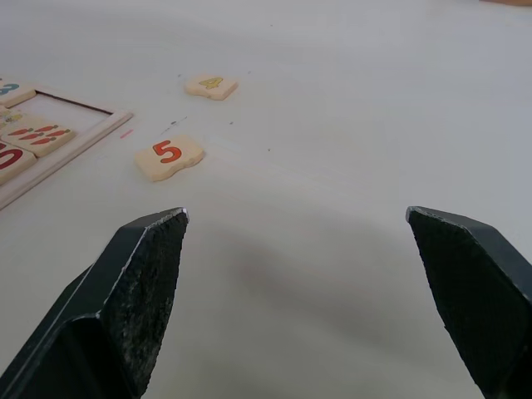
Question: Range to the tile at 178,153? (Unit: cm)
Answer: 19.3 cm.

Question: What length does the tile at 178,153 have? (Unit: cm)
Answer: 3.7 cm.

